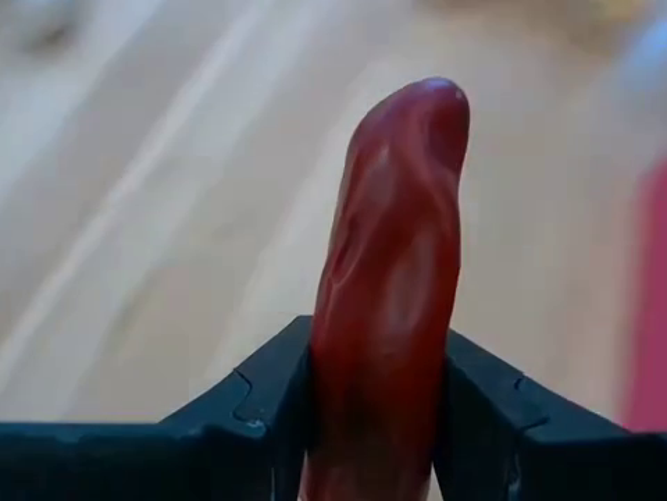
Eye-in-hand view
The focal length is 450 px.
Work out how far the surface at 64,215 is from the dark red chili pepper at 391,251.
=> 22.3cm
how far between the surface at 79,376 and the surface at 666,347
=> 33.3cm
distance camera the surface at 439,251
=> 8.1cm
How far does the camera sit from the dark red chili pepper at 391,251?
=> 8.1cm
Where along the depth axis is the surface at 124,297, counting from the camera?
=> 23.2cm
